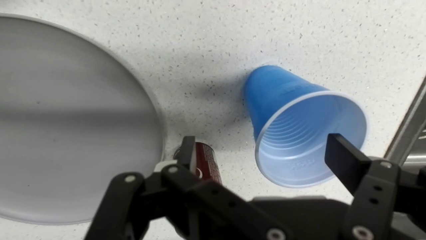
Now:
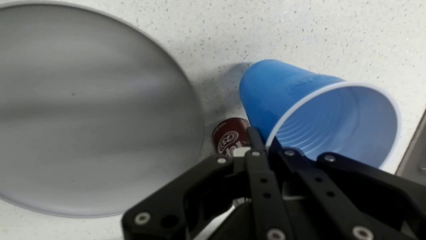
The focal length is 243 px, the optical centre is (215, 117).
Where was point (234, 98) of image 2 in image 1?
[198, 123]
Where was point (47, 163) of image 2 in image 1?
[4, 165]
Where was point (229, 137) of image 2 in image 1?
hidden
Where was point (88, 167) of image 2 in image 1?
[46, 173]
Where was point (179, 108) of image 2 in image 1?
[143, 127]
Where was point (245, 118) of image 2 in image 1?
[208, 143]
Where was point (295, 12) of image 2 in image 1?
[260, 52]
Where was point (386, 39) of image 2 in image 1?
[347, 86]
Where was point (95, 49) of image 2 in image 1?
[63, 63]
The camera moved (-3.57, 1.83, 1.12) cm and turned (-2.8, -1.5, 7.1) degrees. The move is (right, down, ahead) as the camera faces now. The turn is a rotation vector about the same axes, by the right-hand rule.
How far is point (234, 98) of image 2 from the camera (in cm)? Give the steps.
Match in image 1: (198, 123)
Lens distortion: small
Without the rotation = (198, 123) rotated by (2.8, 1.5, -7.1) degrees = (205, 113)
Parallax in x = 205 - 234 = -29 px
Pixels from centre = 205 - 215 = -10 px
Depth = (focal length * move right - pixels from centre * move ahead) / parallax = (243 * (-3.57) - (-10) * 1.12) / (-29) = (-867.51 - (-11.2)) / (-29) = -856.31 / (-29) = 29.5 cm
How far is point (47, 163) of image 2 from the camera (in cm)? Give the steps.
Match in image 1: (4, 165)
Lens distortion: small
Without the rotation = (4, 165) rotated by (2.8, 1.5, -7.1) degrees = (24, 176)
Parallax in x = 24 - 47 = -23 px
Pixels from centre = 24 - 215 = -191 px
Depth = (focal length * move right - pixels from centre * move ahead) / parallax = (243 * (-3.57) - (-191) * 1.12) / (-23) = (-867.51 - (-213.92)) / (-23) = -653.59 / (-23) = 28.4 cm
